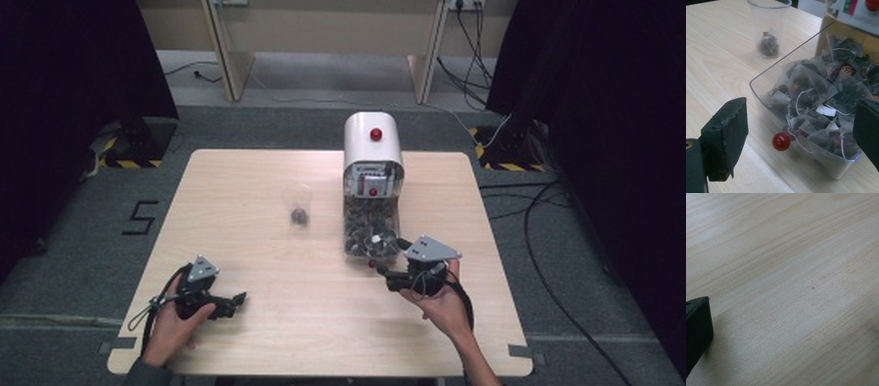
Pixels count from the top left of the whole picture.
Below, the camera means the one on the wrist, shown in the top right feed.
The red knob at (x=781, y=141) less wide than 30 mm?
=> yes
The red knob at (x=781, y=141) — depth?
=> ~16 cm
